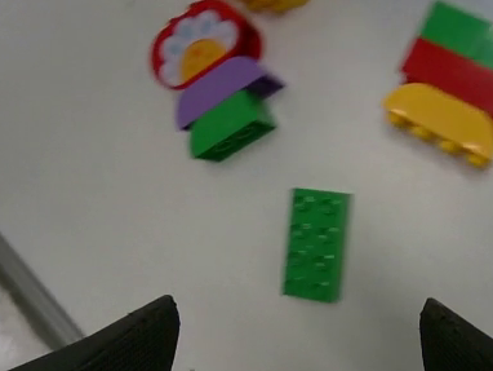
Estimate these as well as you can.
How broad is the flat green brick (cm)? Roughly is fine. Tell me briefly. -> Close to 3 centimeters.
what length is the flat green brick
Give it in cm. Roughly is fine. Tell me briefly. -> 6 centimeters end to end.
